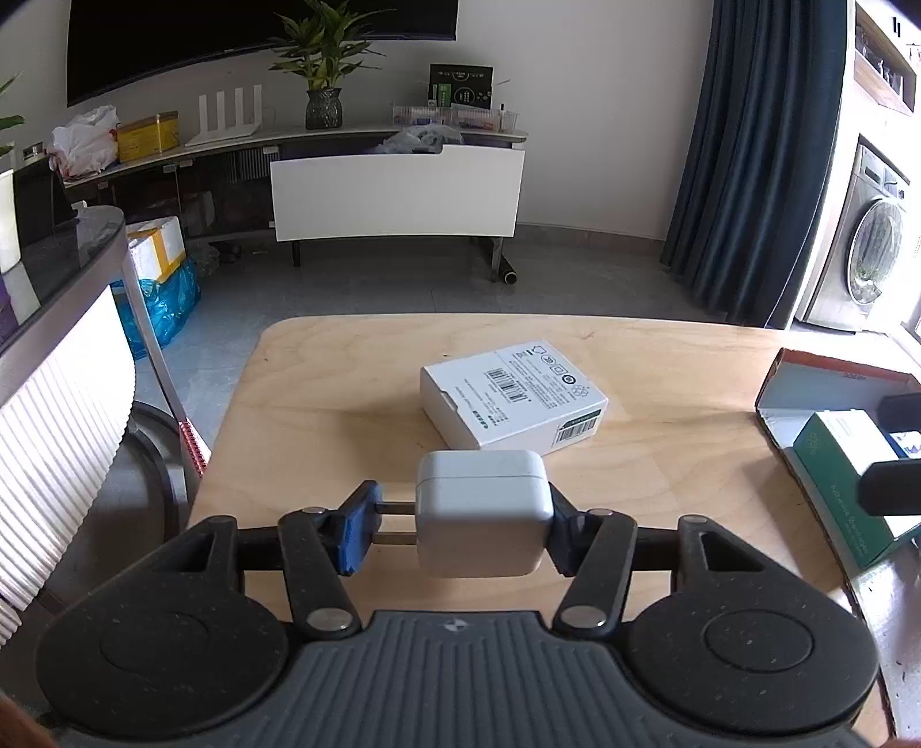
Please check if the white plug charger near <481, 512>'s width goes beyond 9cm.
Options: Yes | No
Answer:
No
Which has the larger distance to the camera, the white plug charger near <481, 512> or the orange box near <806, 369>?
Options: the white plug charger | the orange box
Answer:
the orange box
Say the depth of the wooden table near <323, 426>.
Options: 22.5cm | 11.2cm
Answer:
22.5cm
